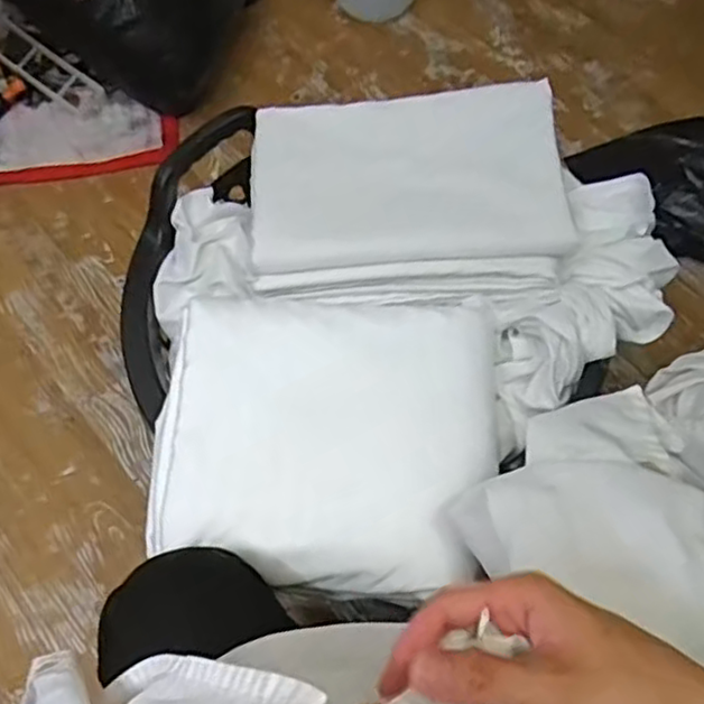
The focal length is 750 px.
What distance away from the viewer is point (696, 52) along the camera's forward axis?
1.257 meters

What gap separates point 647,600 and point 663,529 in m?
0.049

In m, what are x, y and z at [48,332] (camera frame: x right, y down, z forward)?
(-0.454, -0.029, 1.125)

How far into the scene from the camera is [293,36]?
1.381 m

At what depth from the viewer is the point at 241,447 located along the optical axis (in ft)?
1.909

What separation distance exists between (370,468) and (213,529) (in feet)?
0.421

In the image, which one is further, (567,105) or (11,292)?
(567,105)

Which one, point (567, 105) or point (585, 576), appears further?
point (567, 105)

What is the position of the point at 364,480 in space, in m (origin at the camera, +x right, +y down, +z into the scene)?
(0.010, 0.099, 0.582)

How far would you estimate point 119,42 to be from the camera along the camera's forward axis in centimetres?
115.3

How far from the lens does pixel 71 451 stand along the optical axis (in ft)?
3.409

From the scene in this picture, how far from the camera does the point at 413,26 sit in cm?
139.4

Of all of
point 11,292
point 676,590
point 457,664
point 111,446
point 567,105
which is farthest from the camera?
point 567,105

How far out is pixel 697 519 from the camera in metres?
0.497

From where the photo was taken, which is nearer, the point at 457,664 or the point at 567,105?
the point at 457,664

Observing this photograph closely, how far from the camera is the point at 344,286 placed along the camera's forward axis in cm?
67.5

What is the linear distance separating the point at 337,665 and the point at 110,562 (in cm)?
59.3

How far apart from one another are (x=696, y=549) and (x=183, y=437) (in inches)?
14.62

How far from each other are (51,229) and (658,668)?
3.711ft

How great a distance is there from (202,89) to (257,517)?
0.901m

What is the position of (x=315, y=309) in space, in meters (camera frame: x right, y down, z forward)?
(-0.031, -0.036, 0.641)

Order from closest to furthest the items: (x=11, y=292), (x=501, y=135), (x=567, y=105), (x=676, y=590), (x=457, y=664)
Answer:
(x=457, y=664), (x=676, y=590), (x=501, y=135), (x=11, y=292), (x=567, y=105)

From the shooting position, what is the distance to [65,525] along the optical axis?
999mm
